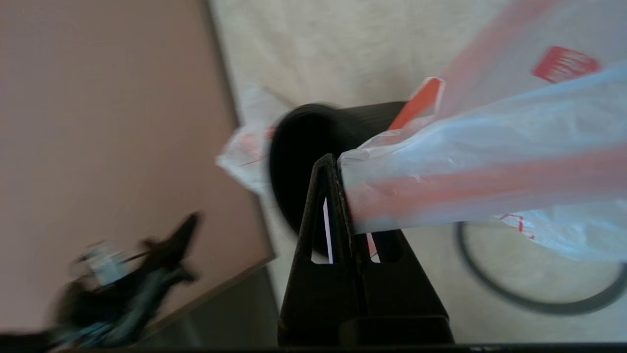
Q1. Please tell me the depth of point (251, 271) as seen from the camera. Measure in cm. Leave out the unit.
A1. 105.1

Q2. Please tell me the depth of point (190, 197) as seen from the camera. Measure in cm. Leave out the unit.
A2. 91.1

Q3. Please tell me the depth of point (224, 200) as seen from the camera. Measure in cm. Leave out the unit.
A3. 98.4

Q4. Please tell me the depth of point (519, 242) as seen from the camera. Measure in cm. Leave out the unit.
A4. 55.0

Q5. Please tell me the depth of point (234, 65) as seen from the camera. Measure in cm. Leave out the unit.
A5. 96.4

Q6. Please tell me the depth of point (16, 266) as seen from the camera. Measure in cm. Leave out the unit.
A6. 65.1

